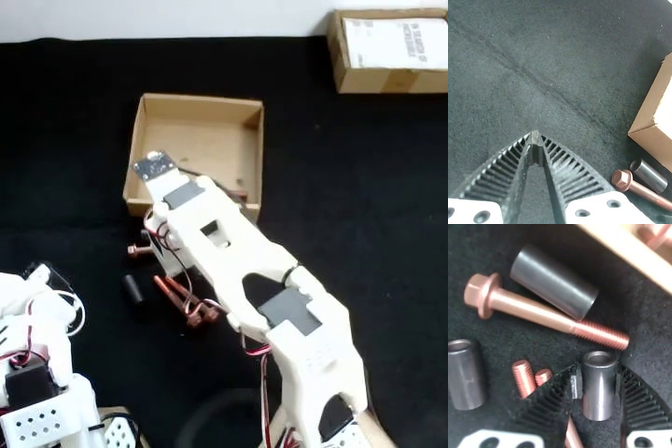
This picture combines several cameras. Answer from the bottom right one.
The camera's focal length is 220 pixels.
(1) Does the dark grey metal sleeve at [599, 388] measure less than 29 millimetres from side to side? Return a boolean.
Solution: True
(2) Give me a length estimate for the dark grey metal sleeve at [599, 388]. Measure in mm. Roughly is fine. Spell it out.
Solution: Thirty-eight millimetres.
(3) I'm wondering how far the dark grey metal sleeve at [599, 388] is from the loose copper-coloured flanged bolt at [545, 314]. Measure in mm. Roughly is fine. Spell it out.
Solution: Forty-seven millimetres.
